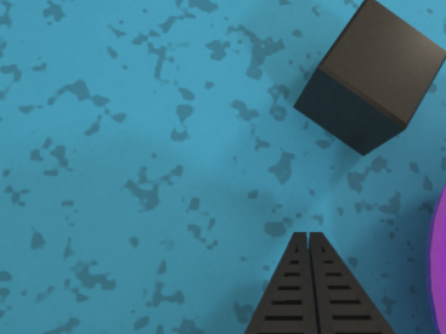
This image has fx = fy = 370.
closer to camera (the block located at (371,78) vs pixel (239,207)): The block located at (371,78)
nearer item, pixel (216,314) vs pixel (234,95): Pixel (216,314)
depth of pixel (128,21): 16.4 cm
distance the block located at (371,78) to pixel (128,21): 10.2 cm
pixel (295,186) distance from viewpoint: 15.0 cm
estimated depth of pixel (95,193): 14.6 cm
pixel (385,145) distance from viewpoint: 15.7 cm
